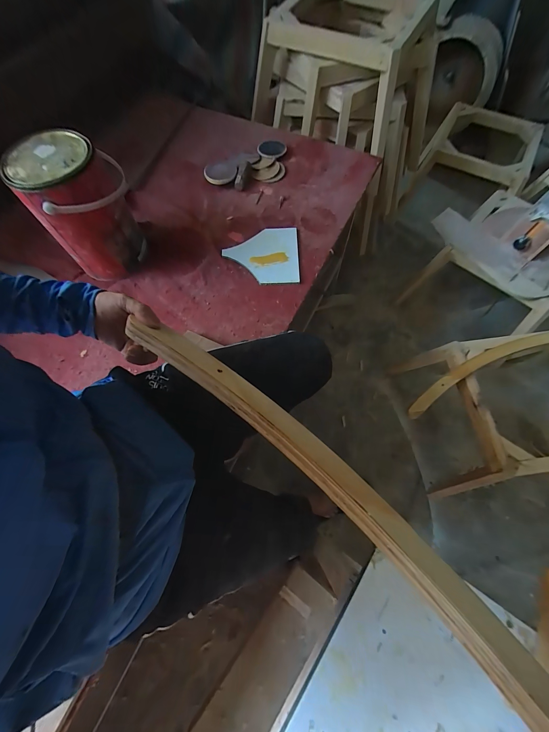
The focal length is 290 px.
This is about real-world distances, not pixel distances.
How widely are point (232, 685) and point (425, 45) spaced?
2345mm

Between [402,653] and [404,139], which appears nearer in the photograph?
[402,653]

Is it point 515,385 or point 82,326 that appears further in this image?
point 515,385

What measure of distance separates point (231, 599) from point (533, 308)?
1618 mm

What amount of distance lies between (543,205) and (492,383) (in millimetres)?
877

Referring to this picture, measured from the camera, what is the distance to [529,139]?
1.762 metres

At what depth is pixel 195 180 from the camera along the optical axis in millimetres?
946

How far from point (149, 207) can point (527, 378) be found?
72.31 inches

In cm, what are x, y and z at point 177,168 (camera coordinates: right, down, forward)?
(-31.9, -63.9, 94.1)

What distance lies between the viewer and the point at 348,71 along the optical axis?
3.199ft

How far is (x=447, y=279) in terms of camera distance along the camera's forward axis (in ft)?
5.323

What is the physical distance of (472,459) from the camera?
1.152 metres

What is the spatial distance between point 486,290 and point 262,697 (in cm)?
194.4

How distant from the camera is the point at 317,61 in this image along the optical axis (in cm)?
93.8

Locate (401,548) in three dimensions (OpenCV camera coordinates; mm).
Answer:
(131, 189, 293)

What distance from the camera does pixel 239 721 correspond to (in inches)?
26.13

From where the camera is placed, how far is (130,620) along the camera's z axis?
1.084 ft

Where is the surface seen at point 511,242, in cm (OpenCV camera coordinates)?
(96.5, -50.1, 118.2)

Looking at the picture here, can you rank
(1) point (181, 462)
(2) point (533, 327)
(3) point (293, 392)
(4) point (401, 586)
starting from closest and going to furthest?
(1) point (181, 462)
(4) point (401, 586)
(3) point (293, 392)
(2) point (533, 327)

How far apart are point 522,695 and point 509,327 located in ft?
5.832

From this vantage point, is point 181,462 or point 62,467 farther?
point 181,462

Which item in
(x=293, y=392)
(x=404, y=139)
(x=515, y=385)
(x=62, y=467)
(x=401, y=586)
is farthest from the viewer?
(x=515, y=385)

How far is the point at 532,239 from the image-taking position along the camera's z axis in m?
1.124
